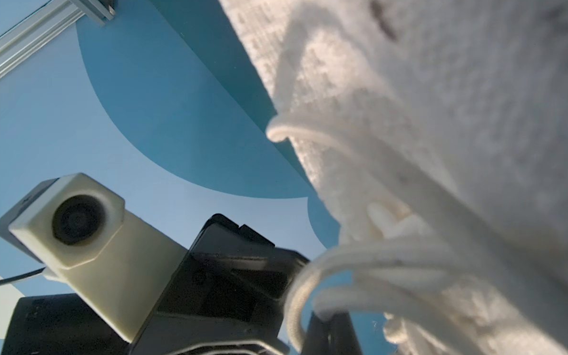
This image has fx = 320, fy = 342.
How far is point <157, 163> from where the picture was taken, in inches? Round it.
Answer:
27 inches.
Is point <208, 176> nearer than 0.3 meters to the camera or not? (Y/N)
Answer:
N.
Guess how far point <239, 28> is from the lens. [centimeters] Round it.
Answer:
7 centimeters.
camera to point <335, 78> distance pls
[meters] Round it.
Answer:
0.06 meters.
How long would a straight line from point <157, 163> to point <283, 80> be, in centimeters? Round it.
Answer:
65 centimeters.
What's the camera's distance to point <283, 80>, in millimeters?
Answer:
74 millimeters.
